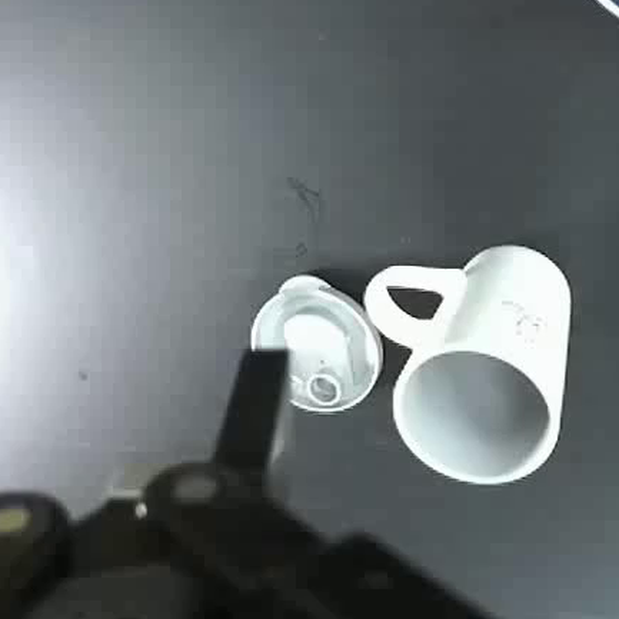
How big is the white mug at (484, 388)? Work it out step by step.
True size ≈ 12.2 cm
Edge pixels: (462, 270), (502, 482)
Apparent size = √((502 - 462)² + (482 - 270)²) = 216 px
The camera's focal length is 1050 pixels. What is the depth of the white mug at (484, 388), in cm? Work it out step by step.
Depth = focal length × true size / apparent size = 1050 × 12.2 / 216 = 59.3 cm
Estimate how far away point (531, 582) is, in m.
0.746
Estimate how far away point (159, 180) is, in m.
0.662
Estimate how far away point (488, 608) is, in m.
0.767
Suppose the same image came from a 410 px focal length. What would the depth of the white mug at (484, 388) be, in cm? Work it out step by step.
Depth = focal length × true size / apparent size = 410 × 12.2 / 216 = 23.2 cm
